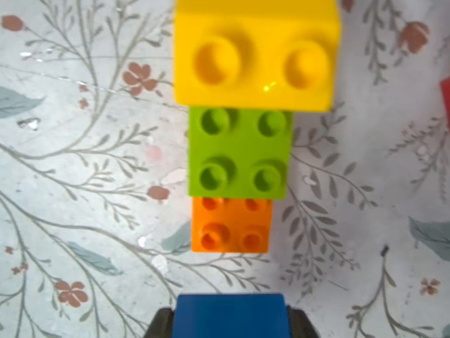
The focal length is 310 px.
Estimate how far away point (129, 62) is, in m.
0.124
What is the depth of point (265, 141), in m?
0.093
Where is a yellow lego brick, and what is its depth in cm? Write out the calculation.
Pixel: (258, 23)
Opposite edges: (175, 21), (340, 29)
Size in the image = sqrt((340 - 175)^2 + (29 - 21)^2) = 165 px
True size ≈ 3.1 cm
Depth = focal length * true size / size in the image = 310 * 3.1 / 165 = 5.8 cm
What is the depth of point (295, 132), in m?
0.134
